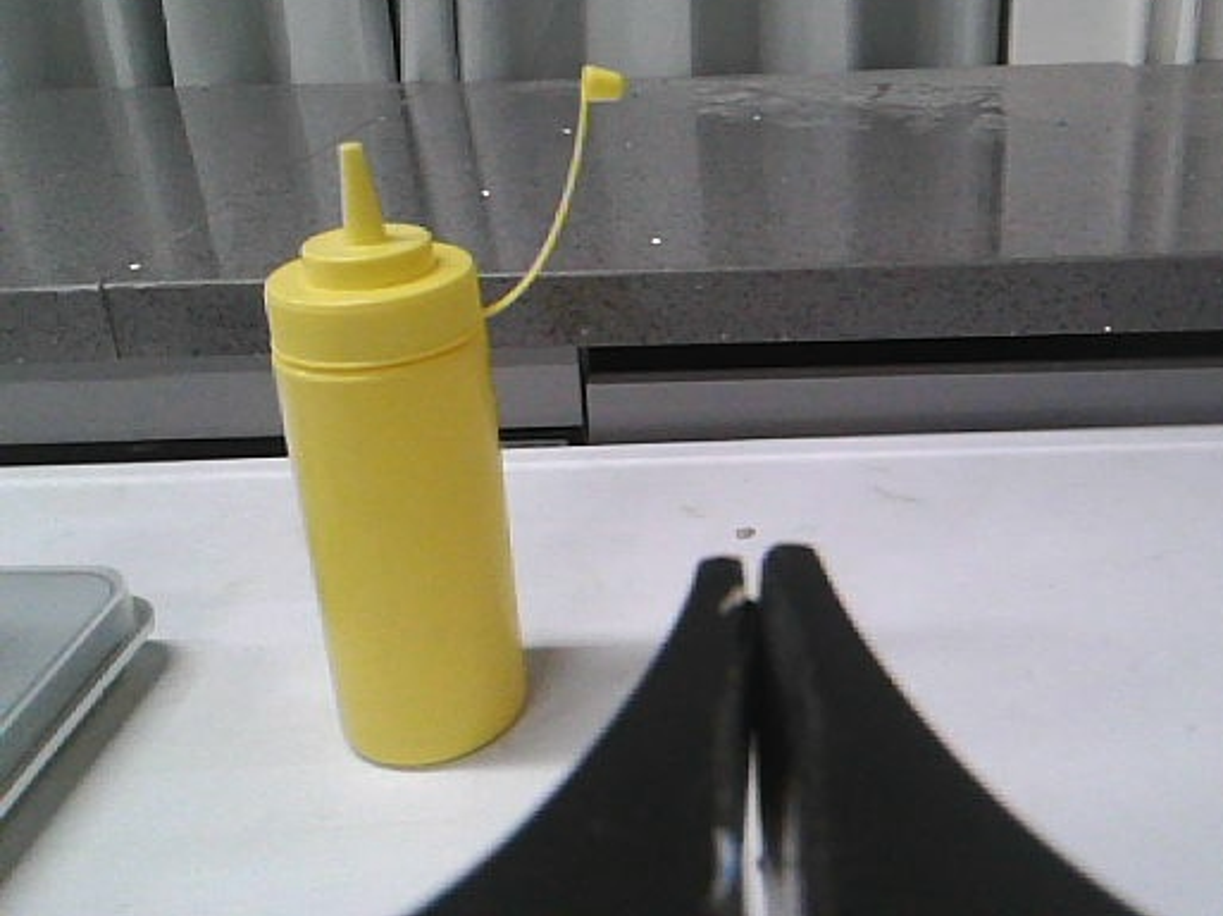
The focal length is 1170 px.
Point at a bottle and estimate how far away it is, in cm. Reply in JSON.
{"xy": [377, 327], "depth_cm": 32.1}
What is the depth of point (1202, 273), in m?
0.568
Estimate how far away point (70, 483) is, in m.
0.584
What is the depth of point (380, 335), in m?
0.321
